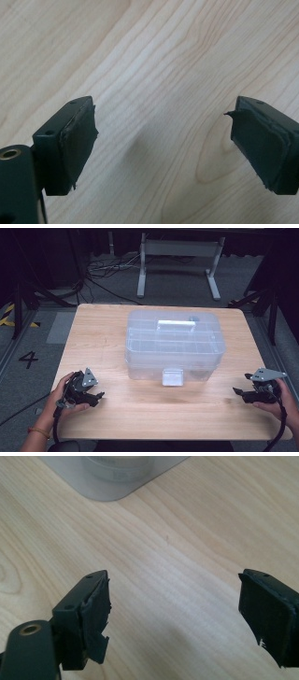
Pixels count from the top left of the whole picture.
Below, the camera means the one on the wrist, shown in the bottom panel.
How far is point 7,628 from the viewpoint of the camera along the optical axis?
0.12 metres

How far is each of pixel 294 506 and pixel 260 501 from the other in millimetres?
41

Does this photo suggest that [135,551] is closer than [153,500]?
Yes

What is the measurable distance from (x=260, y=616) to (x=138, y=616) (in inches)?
3.04

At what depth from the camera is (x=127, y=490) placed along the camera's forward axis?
0.589ft

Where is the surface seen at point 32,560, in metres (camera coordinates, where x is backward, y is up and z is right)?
(-0.140, 0.005, -0.079)

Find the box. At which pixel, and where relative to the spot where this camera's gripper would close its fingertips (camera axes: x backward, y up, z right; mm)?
(115,474), offset (-67, 89, -44)

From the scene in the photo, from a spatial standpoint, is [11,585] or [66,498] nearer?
[11,585]

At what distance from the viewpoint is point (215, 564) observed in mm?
162

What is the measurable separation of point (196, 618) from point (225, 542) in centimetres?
7.4

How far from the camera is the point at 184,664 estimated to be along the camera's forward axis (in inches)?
5.00

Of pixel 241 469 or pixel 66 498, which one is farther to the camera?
pixel 241 469

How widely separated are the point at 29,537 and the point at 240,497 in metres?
0.19

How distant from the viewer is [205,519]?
0.18 meters

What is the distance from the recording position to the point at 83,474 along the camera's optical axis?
180 millimetres

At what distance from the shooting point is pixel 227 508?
19.1 centimetres

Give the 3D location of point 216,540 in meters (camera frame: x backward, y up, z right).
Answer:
(-0.172, 0.024, 0.058)

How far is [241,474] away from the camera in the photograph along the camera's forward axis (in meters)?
0.22
